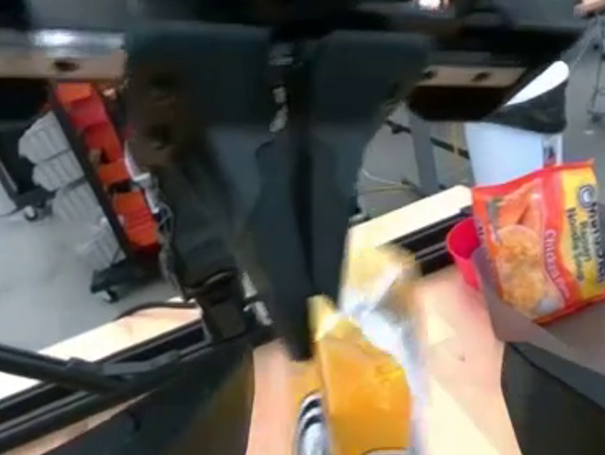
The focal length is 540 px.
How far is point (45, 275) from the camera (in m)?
3.072
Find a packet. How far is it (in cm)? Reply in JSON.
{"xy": [533, 210], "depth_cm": 45.8}
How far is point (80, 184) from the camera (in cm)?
250.6
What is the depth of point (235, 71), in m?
0.120
